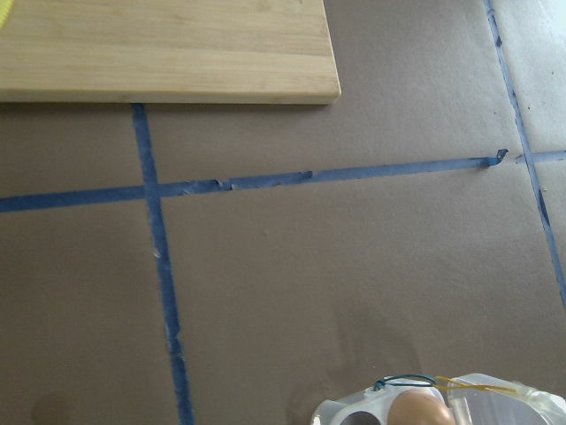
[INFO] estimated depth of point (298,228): 13.2 in
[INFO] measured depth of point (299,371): 12.3 in
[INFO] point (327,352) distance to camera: 12.8 in
